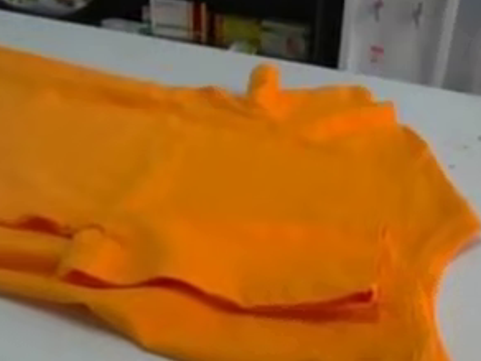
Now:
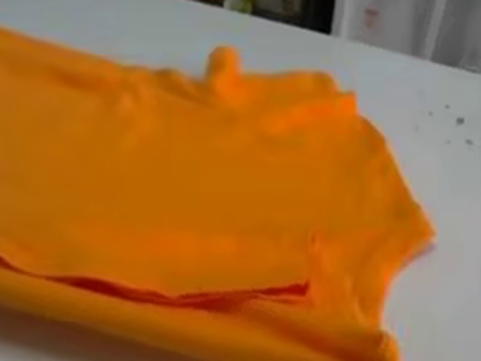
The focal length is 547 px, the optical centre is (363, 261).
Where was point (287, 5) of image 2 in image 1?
[292, 48]
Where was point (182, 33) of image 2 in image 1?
[186, 78]
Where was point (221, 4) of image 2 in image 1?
[228, 49]
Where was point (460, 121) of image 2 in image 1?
out of view
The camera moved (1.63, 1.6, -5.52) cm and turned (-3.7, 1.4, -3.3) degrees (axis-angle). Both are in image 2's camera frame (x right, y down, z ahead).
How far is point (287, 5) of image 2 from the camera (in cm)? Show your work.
Same point in image 1: (292, 48)
Lens distortion: small
Without the rotation = (292, 48) rotated by (3.7, -1.4, 3.3) degrees = (290, 1)
Shift in y = 1 − 5 = -4 px, too small to triangulate
Estimated depth ≈ 173.4 cm
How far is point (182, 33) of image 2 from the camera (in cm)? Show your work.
Same point in image 1: (186, 78)
Lens distortion: small
Without the rotation = (186, 78) rotated by (3.7, -1.4, 3.3) degrees = (179, 25)
Shift in y = 25 − 33 = -8 px, too small to triangulate
Estimated depth ≈ 57.6 cm
